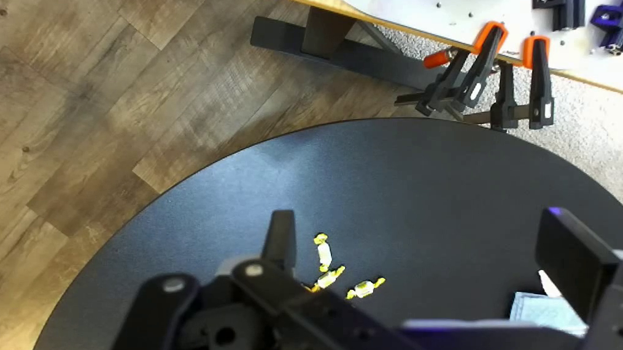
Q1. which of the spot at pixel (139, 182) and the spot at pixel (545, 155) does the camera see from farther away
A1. The spot at pixel (139, 182)

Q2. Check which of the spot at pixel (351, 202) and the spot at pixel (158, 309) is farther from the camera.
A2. The spot at pixel (351, 202)

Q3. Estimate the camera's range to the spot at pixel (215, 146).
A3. Approximately 1.443 m

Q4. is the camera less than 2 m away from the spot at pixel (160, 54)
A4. Yes

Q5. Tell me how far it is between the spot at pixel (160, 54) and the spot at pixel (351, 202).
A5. Approximately 1.022 m

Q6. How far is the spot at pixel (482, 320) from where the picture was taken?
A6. Approximately 0.634 m

